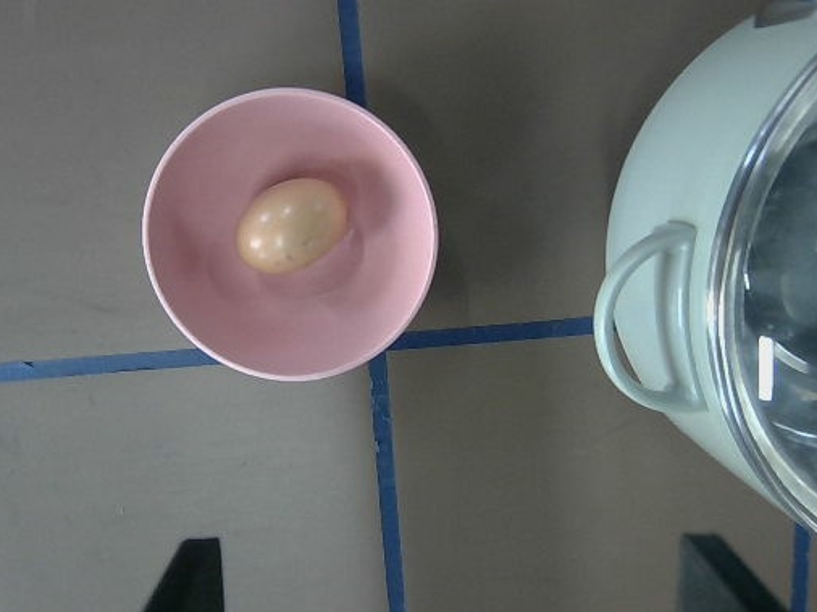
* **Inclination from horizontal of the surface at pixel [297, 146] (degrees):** 46 degrees
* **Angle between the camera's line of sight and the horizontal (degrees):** 77 degrees
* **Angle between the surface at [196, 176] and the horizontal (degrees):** 55 degrees
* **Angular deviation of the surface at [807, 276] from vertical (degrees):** 81 degrees
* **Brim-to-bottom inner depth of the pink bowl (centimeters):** 4.8 centimeters
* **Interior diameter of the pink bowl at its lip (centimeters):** 12.7 centimeters
